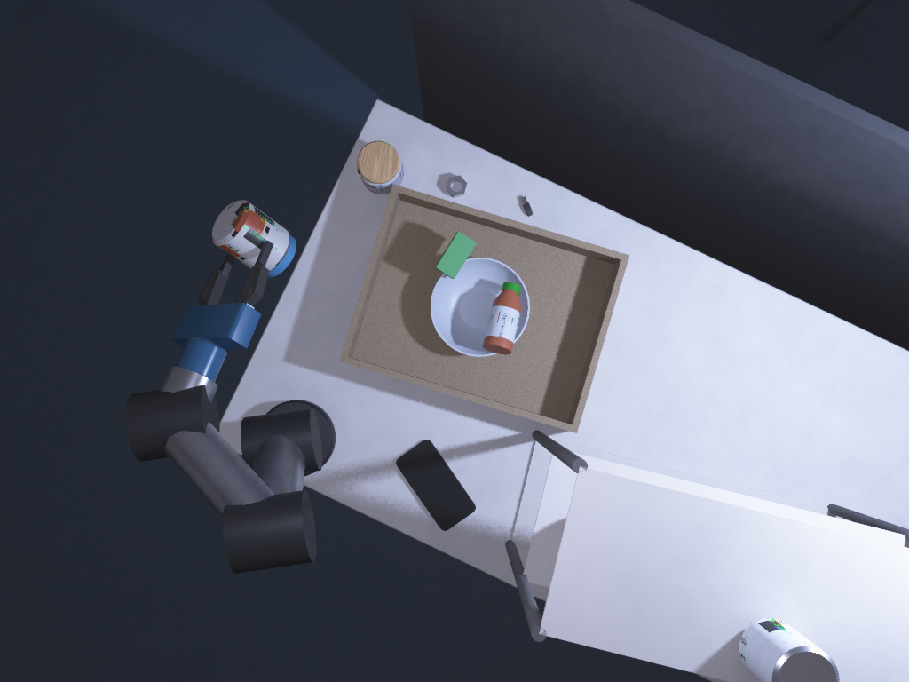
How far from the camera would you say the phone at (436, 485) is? 1.67 metres
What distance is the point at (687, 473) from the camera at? 1.67 metres
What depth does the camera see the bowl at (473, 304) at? 1.68 metres
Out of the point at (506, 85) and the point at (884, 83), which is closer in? The point at (506, 85)
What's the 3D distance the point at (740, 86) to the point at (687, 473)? 0.65 metres
